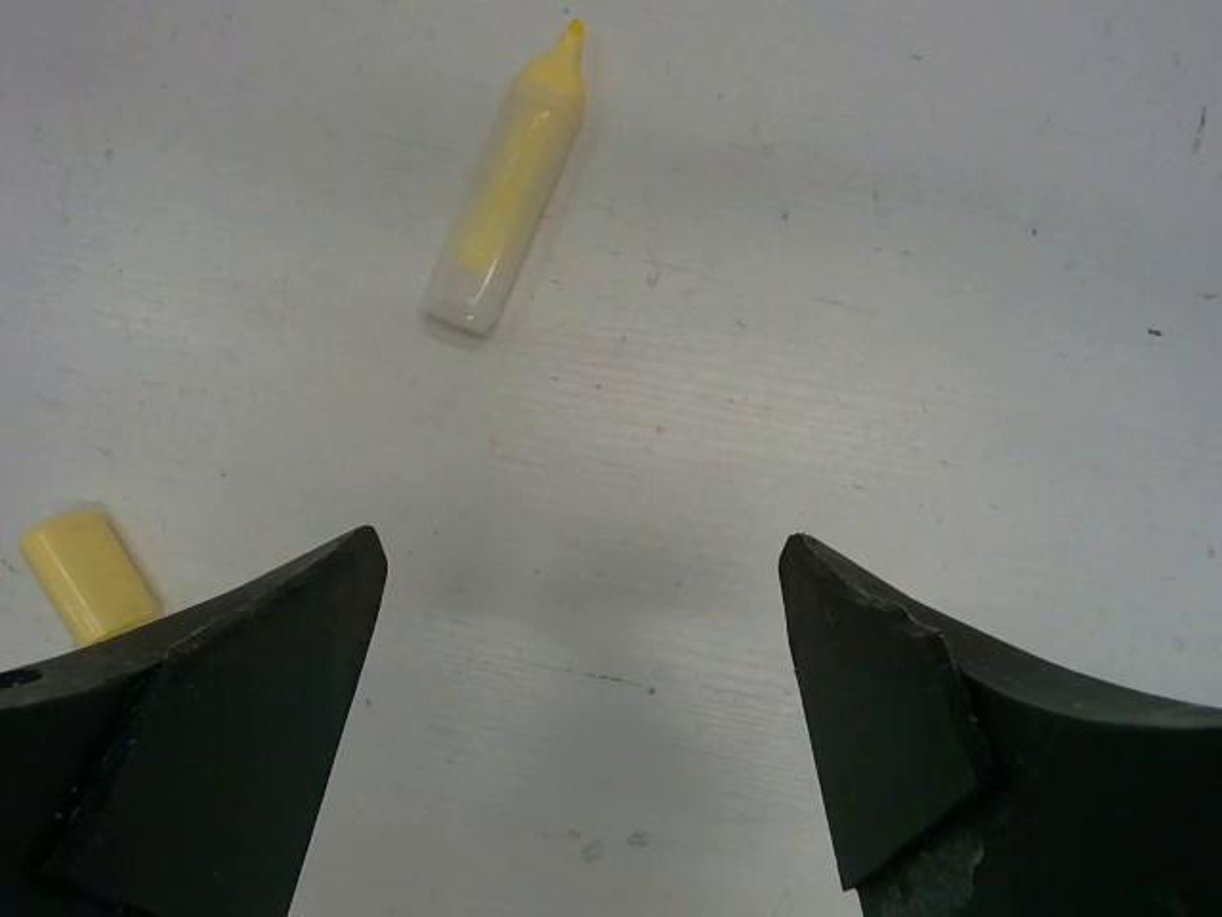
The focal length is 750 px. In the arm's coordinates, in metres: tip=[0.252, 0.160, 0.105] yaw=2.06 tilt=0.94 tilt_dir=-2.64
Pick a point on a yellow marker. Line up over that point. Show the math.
Yellow marker: at (527, 148)
Where the gripper would land: (594, 537)
Gap right in the picture ≈ -0.022 m
Gap up in the picture ≈ 0.119 m
Picture right, in the arm's axes = (cos(yaw), sin(yaw)) = (cos(2.06), sin(2.06)) = (-0.470, 0.883)
Picture up, in the arm's axes = (-sin(yaw), cos(yaw)) = (-0.883, -0.470)
Move = gap right × picture right + gap up × picture up = -0.022 × (-0.470, 0.883) + 0.119 × (-0.883, -0.470) = (-0.095, -0.075) m
Target = tip + move = (0.252, 0.160) + (-0.095, -0.075) = (0.157, 0.085) m
Distance to move = √((-0.095)² + (-0.075)²) = 0.121 m
Lined up before the move (within 0.02 m)? 0.121 ≥ 0.02, so no
